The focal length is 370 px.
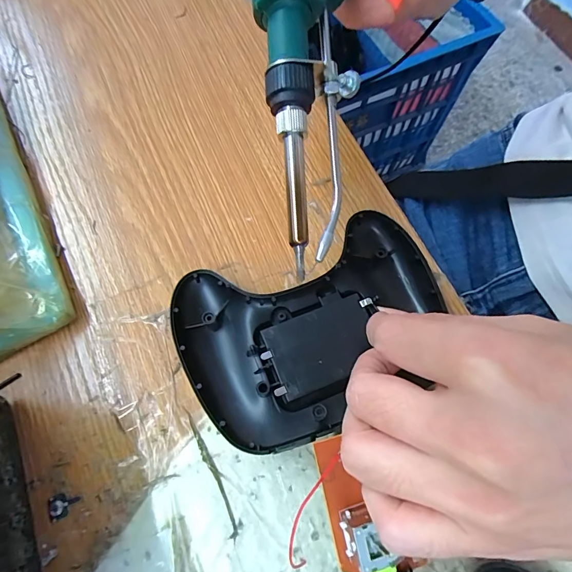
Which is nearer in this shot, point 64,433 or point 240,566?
point 240,566

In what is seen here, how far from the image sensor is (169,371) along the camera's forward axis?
7.21 inches

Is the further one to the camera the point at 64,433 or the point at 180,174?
the point at 180,174

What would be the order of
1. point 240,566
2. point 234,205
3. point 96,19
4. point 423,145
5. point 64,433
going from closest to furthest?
1. point 240,566
2. point 64,433
3. point 234,205
4. point 96,19
5. point 423,145

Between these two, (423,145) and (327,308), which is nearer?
(327,308)

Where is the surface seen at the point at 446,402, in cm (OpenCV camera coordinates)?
(4.4, 3.2, 10.3)

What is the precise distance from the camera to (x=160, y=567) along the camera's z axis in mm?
152

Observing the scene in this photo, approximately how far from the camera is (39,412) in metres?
0.18

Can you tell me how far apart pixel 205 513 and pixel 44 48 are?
318mm

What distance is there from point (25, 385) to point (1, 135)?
153 mm

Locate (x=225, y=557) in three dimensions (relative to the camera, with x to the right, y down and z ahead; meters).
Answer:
(-0.025, 0.111, 0.153)

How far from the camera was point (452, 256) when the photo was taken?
0.983ft

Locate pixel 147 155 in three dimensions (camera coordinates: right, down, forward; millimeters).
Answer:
(-86, -81, 230)

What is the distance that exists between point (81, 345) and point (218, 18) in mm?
253

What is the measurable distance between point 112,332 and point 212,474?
8.6cm

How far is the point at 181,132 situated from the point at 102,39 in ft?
0.35

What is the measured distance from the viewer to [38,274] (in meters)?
0.18

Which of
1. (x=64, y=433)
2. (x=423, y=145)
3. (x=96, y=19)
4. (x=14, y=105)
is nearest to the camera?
(x=64, y=433)

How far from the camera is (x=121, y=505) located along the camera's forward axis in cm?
16.1

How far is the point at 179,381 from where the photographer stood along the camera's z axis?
0.595 feet

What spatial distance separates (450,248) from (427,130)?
0.81 meters

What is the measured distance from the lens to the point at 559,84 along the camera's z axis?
4.246ft

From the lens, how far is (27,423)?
0.17m
